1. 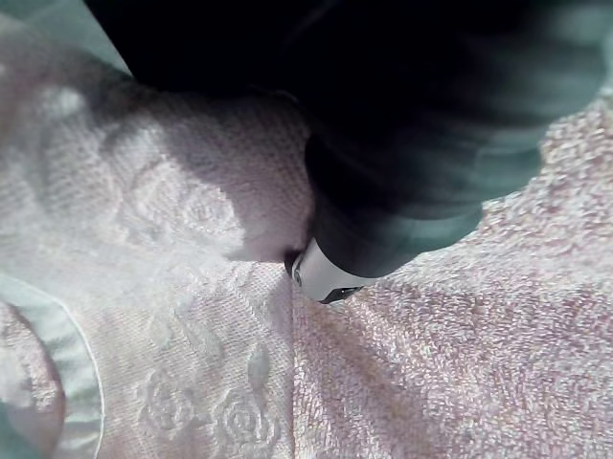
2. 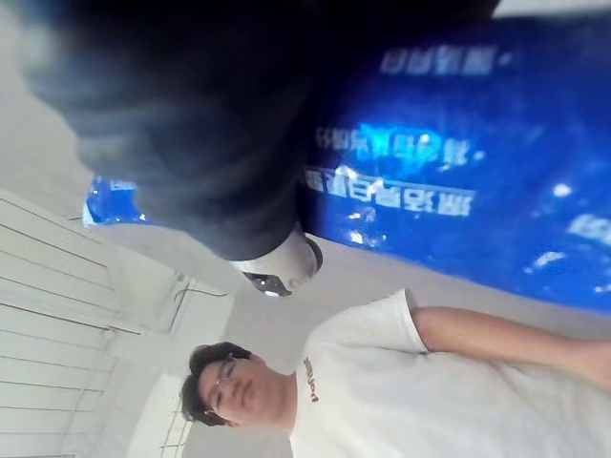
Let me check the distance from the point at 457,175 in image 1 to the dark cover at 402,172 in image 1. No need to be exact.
1 centimeter
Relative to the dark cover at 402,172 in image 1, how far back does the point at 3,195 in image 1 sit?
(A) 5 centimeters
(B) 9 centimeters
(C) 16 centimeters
A
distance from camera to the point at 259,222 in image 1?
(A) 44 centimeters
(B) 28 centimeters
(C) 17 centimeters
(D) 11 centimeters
D
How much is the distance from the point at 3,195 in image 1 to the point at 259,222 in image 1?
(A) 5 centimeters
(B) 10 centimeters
B
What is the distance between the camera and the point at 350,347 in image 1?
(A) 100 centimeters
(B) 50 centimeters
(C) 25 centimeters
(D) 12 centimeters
D
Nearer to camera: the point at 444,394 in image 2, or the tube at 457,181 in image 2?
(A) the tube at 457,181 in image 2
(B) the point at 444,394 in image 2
A
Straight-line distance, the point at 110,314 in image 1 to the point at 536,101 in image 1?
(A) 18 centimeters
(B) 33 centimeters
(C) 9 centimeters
A
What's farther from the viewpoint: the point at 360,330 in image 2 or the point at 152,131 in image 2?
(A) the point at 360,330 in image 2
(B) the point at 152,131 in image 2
A
